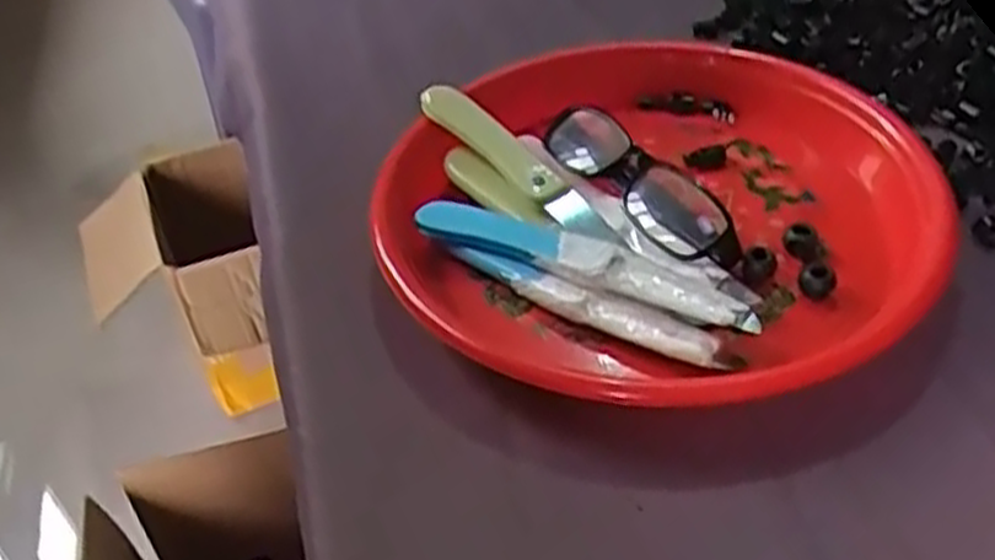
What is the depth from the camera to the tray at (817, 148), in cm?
44.0
